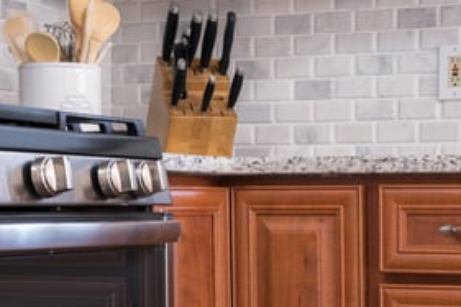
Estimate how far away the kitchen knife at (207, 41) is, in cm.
275.1
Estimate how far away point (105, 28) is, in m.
2.584
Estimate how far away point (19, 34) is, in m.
2.586
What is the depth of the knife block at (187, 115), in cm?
277.9
